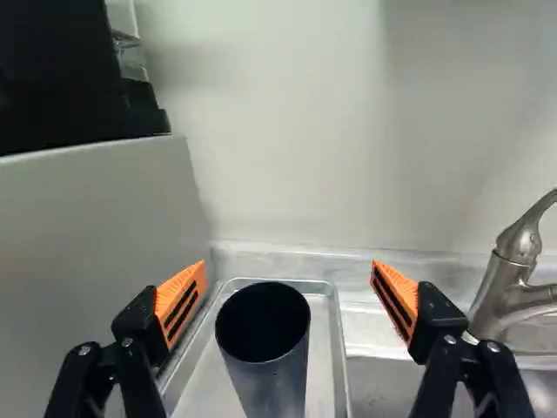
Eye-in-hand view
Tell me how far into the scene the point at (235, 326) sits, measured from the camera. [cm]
22.1 centimeters.

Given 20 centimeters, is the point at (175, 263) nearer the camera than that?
No.

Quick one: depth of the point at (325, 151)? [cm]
36.3 centimeters.

